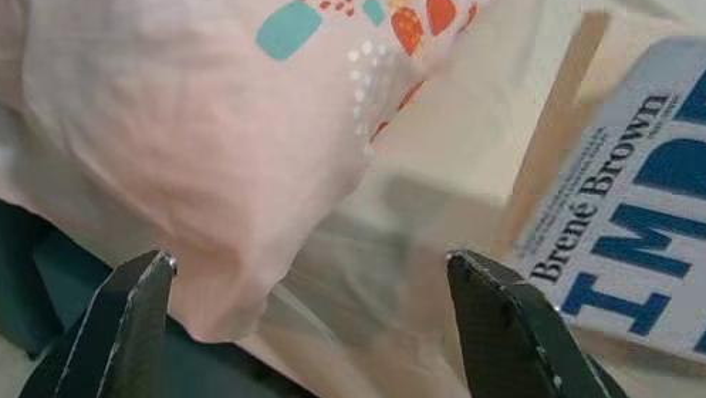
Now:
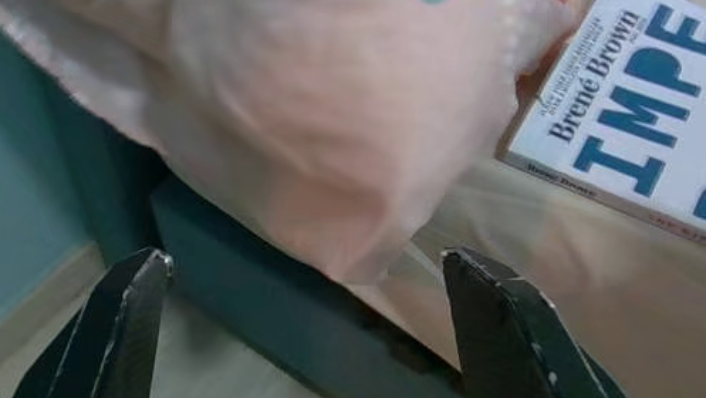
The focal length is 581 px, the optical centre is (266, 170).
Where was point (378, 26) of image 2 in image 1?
[226, 82]
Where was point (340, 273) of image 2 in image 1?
[202, 331]
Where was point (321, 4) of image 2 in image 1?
[170, 61]
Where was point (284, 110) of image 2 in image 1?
[140, 167]
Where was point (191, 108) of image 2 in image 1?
[53, 166]
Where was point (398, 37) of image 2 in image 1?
[246, 93]
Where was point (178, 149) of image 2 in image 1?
[45, 208]
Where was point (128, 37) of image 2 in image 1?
out of view
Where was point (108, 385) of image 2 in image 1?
on the gripper
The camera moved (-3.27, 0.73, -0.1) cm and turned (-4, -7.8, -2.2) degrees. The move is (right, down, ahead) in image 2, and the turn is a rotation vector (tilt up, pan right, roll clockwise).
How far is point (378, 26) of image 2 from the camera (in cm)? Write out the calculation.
In image 1: (226, 82)
Lens distortion: small
Corrected for the turn = (226, 82) rotated by (4, 7.8, 2.2) degrees = (309, 40)
Disparity in x = 309 - 378 = -69 px
Pixels from centre = 309 - 266 = 43 px
Depth = (focal length * move right - pixels from centre * move ahead) / disparity = (581 * (-3.27) - 43 * (-0.1)) / (-69) = (-1899.87 - (-4.3)) / (-69) = -1895.57 / (-69) = 27.5 cm
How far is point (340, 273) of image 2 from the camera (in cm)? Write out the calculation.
In image 1: (202, 331)
Lens distortion: small
Corrected for the turn = (202, 331) rotated by (4, 7.8, 2.2) degrees = (277, 286)
Disparity in x = 277 - 340 = -63 px
Pixels from centre = 277 - 266 = 11 px
Depth = (focal length * move right - pixels from centre * move ahead) / disparity = (581 * (-3.27) - 11 * (-0.1)) / (-63) = (-1899.87 - (-1.1)) / (-63) = -1898.77 / (-63) = 30.1 cm
